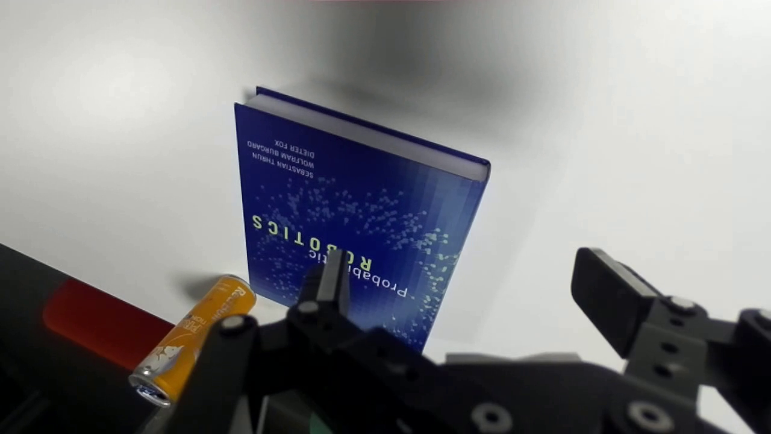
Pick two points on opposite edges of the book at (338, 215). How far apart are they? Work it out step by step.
Actual span ≈ 20.2 cm
Edge pixels: (241, 182), (458, 257)
Apparent span = √((458 - 241)² + (257 - 182)²) = 230 px
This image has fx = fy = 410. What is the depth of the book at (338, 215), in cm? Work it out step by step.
Depth = focal length · actual span / apparent span = 410 · 20.2 / 230 = 36.0 cm
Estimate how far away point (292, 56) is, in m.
0.324
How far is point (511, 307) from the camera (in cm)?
38.5
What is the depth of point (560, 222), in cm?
31.8
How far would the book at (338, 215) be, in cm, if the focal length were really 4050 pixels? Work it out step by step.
Depth = focal length · actual span / apparent span = 4050 · 20.2 / 230 = 355.7 cm
